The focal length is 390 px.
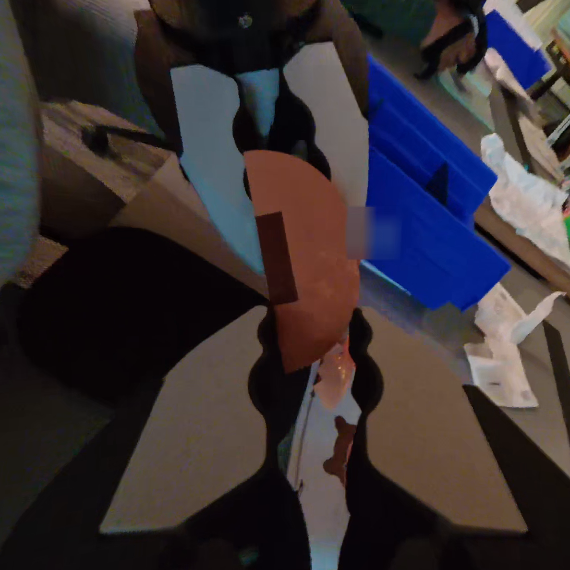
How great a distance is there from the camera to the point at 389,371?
91 mm

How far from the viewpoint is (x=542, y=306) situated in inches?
18.23

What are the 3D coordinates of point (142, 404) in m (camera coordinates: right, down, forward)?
(-0.031, 0.027, 0.086)

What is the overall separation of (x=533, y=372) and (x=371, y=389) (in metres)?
0.52

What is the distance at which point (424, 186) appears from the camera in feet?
1.80

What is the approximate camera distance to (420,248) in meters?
0.39

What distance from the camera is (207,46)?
18.5 centimetres

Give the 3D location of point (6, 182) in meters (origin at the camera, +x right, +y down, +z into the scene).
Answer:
(-0.106, -0.037, 0.170)

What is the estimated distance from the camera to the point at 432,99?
783 millimetres

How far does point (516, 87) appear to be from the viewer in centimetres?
124.3

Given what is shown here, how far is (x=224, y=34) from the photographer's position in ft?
0.60

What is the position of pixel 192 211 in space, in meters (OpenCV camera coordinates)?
(-0.077, -0.059, 0.358)

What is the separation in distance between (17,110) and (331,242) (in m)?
0.13

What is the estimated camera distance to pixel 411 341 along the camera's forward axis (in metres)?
0.10

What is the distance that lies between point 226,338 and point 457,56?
0.88 metres
